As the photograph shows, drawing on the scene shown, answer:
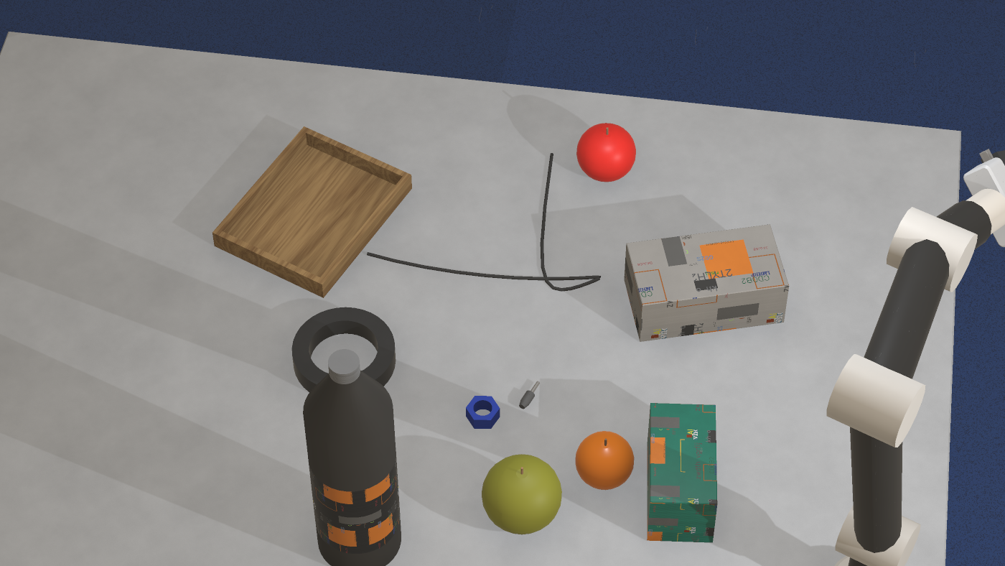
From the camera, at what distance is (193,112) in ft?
9.62

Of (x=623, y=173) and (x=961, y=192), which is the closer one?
(x=623, y=173)

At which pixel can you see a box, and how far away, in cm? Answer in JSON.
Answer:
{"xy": [706, 282], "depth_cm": 268.0}

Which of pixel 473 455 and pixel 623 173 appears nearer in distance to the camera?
pixel 473 455

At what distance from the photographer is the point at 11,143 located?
2.90 meters

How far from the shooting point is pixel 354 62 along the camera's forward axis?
3.82 meters

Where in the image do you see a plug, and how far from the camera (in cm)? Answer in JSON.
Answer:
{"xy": [528, 396], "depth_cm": 265.5}

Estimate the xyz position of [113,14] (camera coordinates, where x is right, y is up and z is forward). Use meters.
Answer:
(-0.623, 0.430, 3.885)

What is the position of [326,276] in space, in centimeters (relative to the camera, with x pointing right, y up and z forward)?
(-19.9, 0.7, 274.1)

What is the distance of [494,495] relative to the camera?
2.51m

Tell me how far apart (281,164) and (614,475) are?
0.59 m

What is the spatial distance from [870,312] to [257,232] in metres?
0.71

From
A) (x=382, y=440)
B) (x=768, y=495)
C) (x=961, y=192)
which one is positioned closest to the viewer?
(x=382, y=440)

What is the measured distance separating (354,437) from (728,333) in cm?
55.6

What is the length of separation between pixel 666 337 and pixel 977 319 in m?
0.93

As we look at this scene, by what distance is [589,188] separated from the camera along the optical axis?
2855mm

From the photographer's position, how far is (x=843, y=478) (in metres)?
2.60

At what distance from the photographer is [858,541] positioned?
2.39 metres

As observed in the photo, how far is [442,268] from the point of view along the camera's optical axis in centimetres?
277.6
